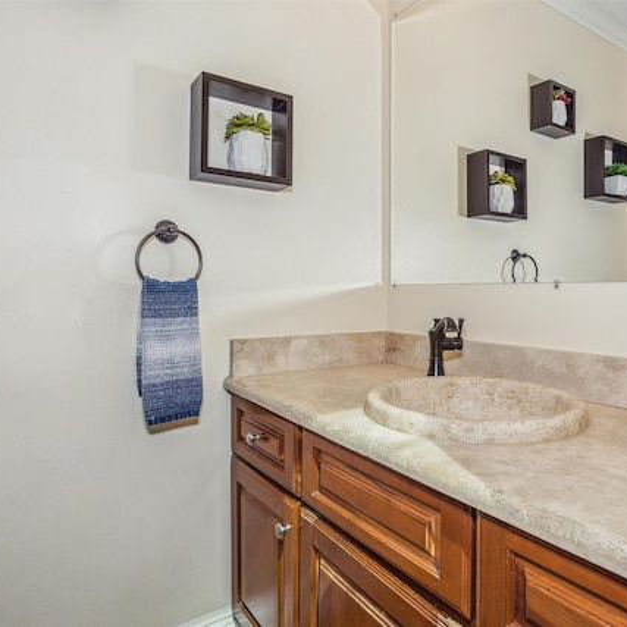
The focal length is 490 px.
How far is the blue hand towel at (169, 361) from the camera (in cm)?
127.1
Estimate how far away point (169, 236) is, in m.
1.326
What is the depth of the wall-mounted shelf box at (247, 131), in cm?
141.0
